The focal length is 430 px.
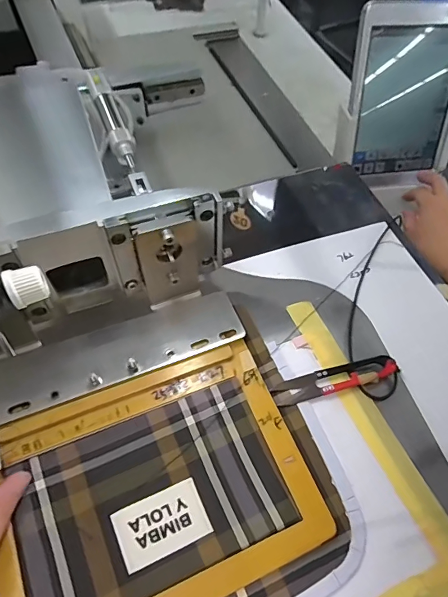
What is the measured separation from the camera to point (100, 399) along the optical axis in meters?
0.336

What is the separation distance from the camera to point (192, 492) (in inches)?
11.89

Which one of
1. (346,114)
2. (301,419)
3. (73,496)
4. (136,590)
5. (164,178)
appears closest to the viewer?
(136,590)

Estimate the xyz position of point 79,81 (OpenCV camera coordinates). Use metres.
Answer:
(-0.118, -0.178, 0.392)

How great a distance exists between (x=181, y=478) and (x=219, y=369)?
9.0 centimetres

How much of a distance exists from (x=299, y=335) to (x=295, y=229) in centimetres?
15.2

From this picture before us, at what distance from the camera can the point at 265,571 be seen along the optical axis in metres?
0.273

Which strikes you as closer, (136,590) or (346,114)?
(136,590)

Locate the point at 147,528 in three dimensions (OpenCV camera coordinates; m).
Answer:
(-0.053, 0.158, 0.287)

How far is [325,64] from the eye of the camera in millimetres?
862

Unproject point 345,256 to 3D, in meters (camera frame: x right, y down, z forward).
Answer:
(0.123, -0.041, 0.431)

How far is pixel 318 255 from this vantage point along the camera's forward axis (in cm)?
42.5

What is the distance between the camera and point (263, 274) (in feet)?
1.369

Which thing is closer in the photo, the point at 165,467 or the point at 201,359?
the point at 165,467

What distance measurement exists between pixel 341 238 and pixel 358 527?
0.894 feet

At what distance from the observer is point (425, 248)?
1.696 feet

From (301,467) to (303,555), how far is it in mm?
59

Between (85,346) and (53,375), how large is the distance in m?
0.032

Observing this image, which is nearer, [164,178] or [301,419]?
[301,419]

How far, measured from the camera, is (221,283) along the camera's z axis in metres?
0.410

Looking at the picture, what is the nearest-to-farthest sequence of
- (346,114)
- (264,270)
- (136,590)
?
1. (136,590)
2. (264,270)
3. (346,114)

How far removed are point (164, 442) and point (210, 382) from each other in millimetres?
58

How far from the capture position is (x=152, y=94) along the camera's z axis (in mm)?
488
